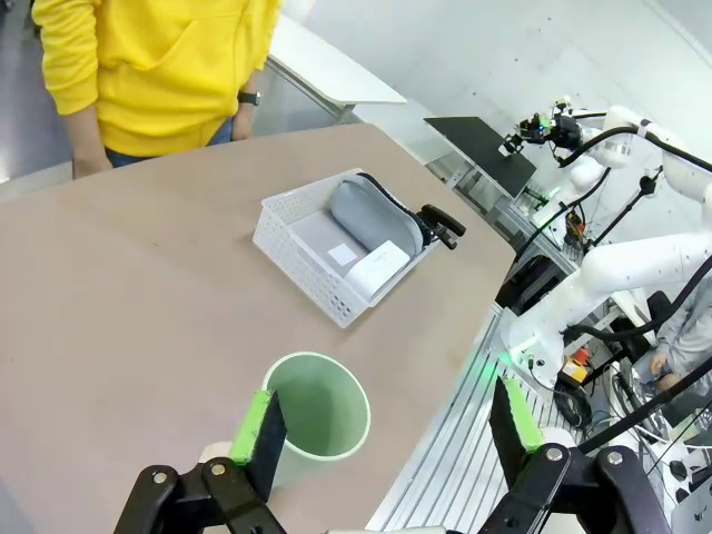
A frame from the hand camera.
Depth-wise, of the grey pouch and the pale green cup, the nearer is the pale green cup.
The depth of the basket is 27 inches.
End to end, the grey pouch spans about 7 inches.
